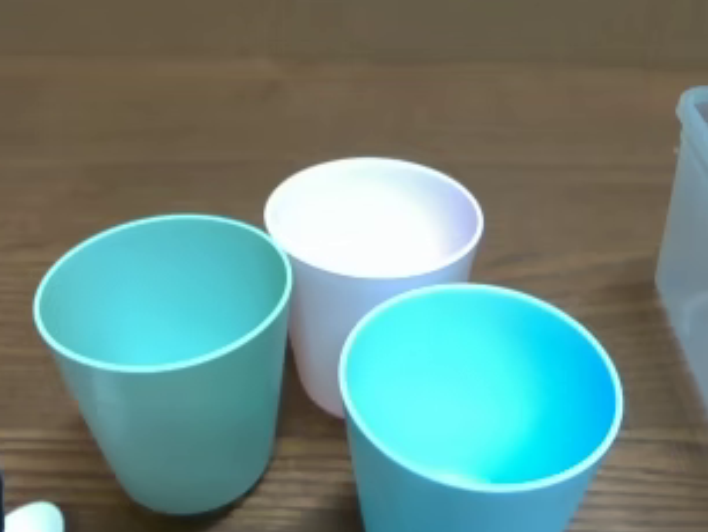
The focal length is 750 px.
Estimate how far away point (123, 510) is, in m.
0.263
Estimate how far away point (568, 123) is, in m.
0.515
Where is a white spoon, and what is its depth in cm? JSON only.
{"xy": [33, 523], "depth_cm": 25.0}
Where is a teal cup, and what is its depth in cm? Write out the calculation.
Pixel: (160, 297)
Edge pixels: (163, 216), (163, 512)
Apparent size = 512 - 216 = 296 px
Actual size ~ 10.0 cm
Depth = focal length * actual size / apparent size = 750 * 10.0 / 296 = 25.3 cm
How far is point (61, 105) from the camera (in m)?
0.518
